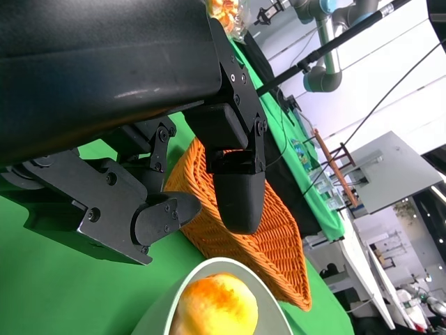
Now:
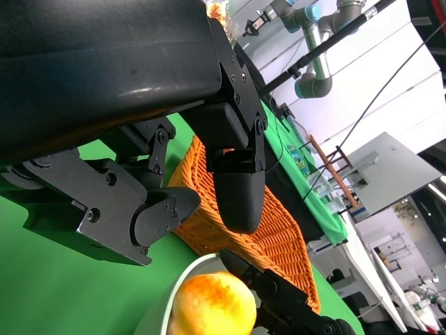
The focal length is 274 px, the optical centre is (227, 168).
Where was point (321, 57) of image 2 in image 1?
[333, 52]
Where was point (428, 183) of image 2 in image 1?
[431, 186]
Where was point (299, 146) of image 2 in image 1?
[303, 140]
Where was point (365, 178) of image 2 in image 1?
[367, 176]
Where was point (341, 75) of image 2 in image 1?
[351, 70]
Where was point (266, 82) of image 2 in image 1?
[275, 74]
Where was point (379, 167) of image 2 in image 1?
[382, 167]
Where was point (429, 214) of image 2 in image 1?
[428, 215]
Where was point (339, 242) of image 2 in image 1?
[336, 239]
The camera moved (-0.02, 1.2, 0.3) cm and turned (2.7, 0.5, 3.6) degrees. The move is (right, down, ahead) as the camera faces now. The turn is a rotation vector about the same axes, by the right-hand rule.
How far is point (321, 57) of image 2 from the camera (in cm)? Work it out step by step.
Same point in image 1: (333, 52)
Lens distortion: small
Without the rotation = (333, 52) rotated by (-2.7, -0.5, -3.6) degrees = (321, 61)
Parallax in y = 61 - 57 = 4 px, too small to triangulate
Depth ~ 134.0 cm
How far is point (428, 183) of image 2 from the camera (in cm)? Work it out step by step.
Same point in image 1: (431, 186)
Lens distortion: small
Without the rotation = (431, 186) rotated by (-2.7, -0.5, -3.6) degrees = (429, 186)
Parallax in y = 186 - 183 = 3 px, too small to triangulate
Depth ~ 122.2 cm
